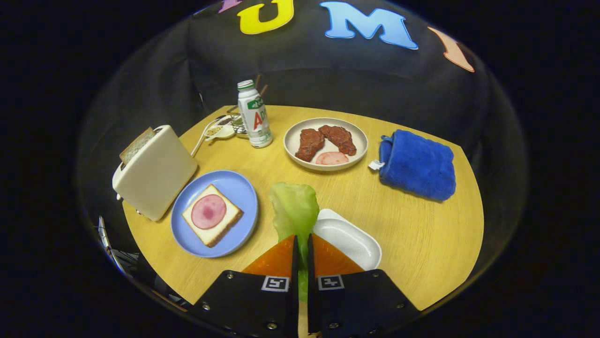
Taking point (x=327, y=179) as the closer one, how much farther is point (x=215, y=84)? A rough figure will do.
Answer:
Point (x=215, y=84) sits 33 centimetres further back.
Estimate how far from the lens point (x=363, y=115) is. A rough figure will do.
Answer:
Depth: 57 centimetres.
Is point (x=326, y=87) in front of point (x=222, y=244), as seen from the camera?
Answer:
no
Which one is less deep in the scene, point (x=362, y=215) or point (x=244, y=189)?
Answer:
Pretty sure it's point (x=362, y=215).
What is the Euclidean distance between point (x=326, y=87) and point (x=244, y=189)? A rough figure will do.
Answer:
I'd say 56 centimetres.
